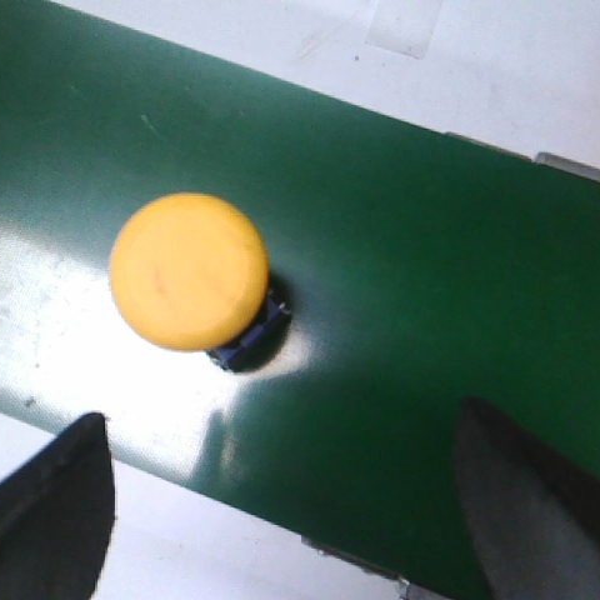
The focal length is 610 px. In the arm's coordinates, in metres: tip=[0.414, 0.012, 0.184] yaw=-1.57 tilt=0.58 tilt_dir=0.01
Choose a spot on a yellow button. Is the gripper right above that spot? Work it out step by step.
Yellow button: at (188, 268)
Spot straight below the gripper: (295, 439)
Offset right in the picture ≈ -0.024 m
Offset up in the picture ≈ 0.042 m
Picture right, in the arm's axes = (cos(yaw), sin(yaw)) = (cos(-1.57), sin(-1.57)) = (0.001, -1.000)
Picture up, in the arm's axes = (-sin(yaw), cos(yaw)) = (1.000, 0.001)
Move = offset right × picture right + offset up × picture up = -0.024 × (0.001, -1.000) + 0.042 × (1.000, 0.001) = (0.042, 0.024) m
New position = tip + move = (0.414, 0.012) + (0.042, 0.024) = (0.456, 0.036) m
Distance to move = √(0.042² + 0.024²) = 0.048 m
Lined up (within 0.02 m)? 0.048 ≥ 0.02, so no
